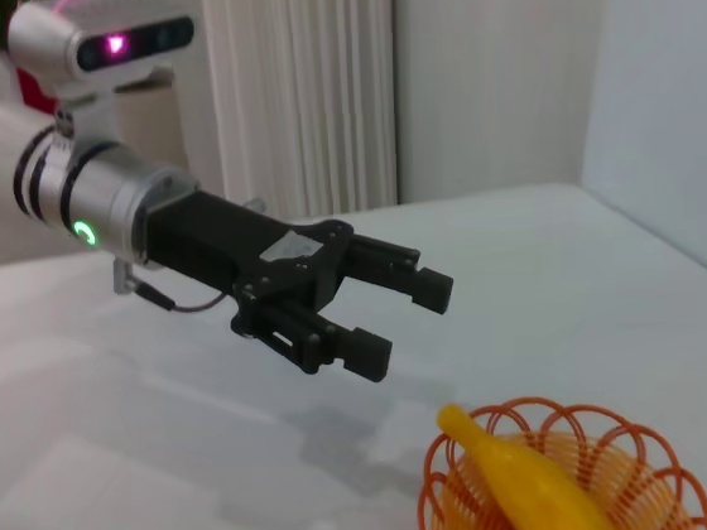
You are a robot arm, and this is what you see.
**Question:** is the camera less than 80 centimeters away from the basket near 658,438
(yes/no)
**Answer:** yes

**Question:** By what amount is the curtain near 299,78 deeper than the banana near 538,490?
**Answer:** The gap is 108.5 centimeters.

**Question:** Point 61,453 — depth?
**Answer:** Approximately 45.4 centimeters.

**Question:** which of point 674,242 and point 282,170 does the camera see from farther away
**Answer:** Point 282,170 is more distant.

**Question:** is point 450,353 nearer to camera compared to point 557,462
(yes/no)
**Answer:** no

